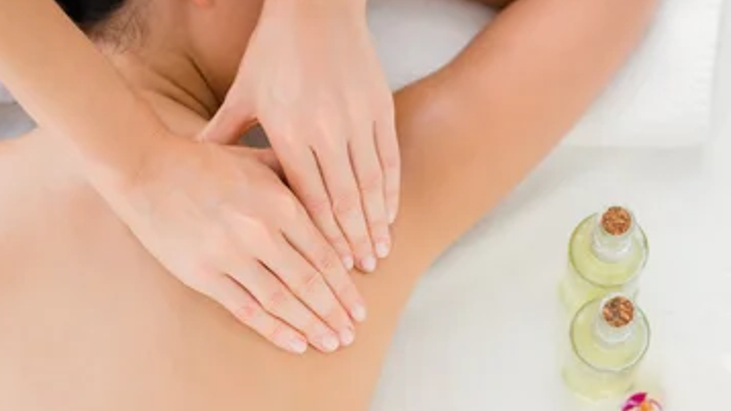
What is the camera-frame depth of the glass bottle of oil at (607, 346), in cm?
133.6
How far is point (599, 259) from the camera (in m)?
1.327
